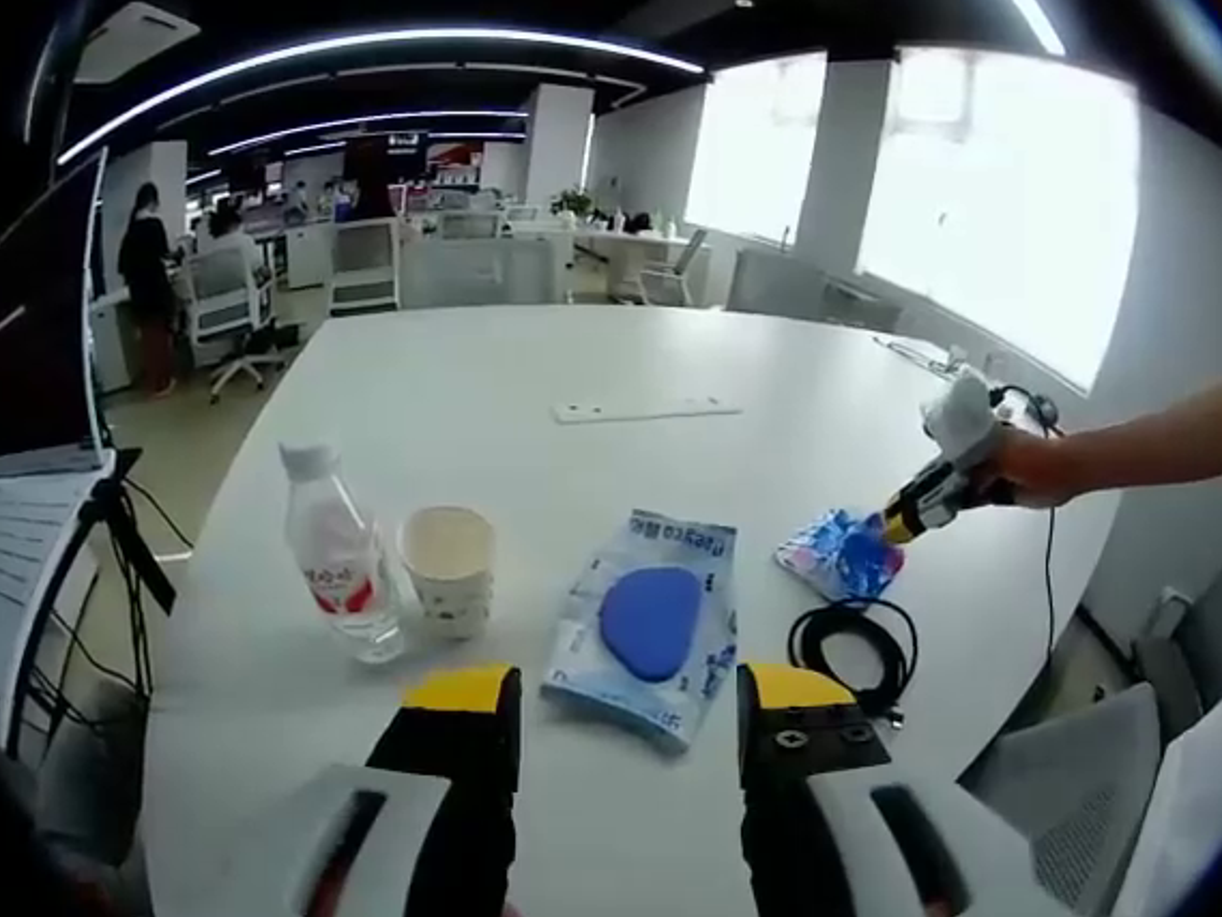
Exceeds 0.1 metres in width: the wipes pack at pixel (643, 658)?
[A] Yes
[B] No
A
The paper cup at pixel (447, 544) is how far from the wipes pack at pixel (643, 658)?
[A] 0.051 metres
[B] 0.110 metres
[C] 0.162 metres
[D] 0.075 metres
C
